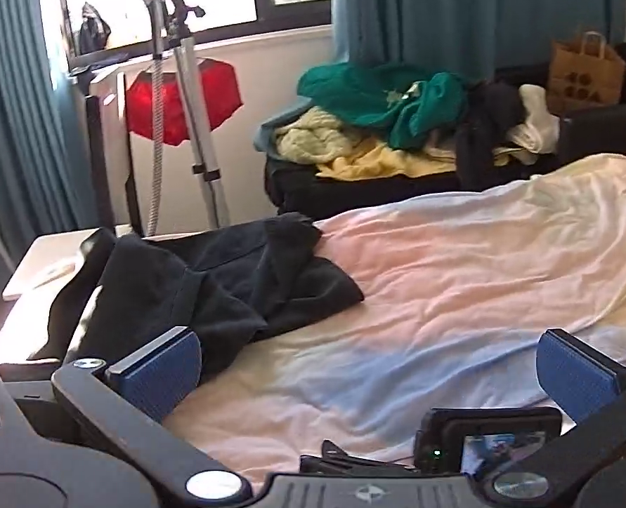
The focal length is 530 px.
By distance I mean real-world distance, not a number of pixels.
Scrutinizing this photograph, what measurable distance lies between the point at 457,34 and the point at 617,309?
149.7cm

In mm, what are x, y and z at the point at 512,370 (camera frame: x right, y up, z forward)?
(254, -155, 636)

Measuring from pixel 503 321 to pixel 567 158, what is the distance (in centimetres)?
90.3

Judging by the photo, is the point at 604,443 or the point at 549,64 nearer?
the point at 604,443

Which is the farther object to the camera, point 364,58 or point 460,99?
point 364,58

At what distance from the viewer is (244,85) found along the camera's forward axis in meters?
1.992

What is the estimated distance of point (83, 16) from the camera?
1938mm

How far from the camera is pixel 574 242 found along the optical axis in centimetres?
84.6

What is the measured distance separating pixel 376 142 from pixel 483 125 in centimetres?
39.0

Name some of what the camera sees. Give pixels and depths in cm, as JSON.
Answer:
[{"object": "brown paper bag", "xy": [587, 74], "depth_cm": 170.3}, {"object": "bed", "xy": [541, 281], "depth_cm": 79.3}, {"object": "black garment", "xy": [218, 288], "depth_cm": 79.7}, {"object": "garment steamer", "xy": [194, 111], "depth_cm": 141.8}]

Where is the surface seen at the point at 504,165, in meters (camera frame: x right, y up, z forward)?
(0.601, 0.278, 1.574)

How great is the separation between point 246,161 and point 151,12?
86.2cm

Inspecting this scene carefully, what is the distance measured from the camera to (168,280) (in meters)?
0.777

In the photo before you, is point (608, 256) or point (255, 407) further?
point (608, 256)

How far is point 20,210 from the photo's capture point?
1.981 m

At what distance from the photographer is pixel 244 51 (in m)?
1.954

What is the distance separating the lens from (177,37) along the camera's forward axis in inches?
52.78

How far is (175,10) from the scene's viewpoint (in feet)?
3.949
